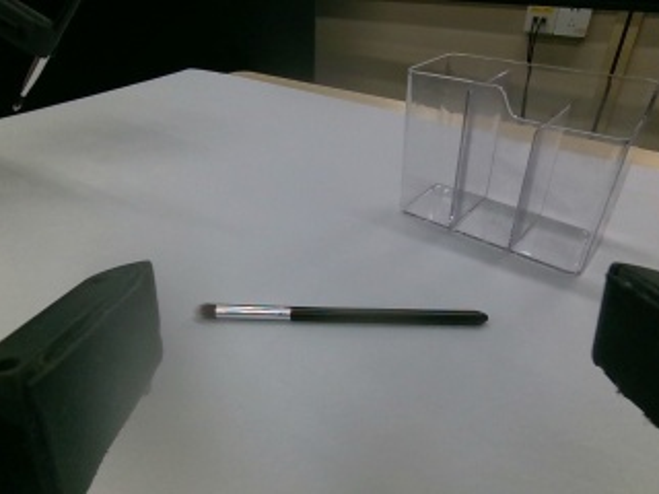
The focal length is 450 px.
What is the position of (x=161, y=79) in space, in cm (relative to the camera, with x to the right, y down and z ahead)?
(-24.7, -24.7, 65.8)

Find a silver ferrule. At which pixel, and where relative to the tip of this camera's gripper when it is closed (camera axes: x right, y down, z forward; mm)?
(254,313), offset (-50, 30, 128)

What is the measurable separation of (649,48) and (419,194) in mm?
1275

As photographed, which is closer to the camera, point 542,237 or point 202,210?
point 542,237

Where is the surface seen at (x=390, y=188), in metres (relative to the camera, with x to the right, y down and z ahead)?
(0.049, -0.047, 0.360)

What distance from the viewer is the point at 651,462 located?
0.169 metres

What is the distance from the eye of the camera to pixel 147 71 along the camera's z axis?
0.986m

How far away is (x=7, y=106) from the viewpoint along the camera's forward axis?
0.796 meters

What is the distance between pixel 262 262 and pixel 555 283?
0.175m

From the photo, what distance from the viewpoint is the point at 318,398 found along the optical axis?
199 mm

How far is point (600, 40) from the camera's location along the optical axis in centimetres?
122.7

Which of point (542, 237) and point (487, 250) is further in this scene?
point (487, 250)

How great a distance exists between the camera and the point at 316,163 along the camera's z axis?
403 millimetres

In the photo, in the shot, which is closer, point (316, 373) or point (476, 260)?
point (316, 373)

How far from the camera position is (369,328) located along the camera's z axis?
0.234m

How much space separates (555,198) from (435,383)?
126 mm

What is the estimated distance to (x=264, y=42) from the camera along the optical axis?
1249 millimetres

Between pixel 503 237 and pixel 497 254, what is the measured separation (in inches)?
0.44
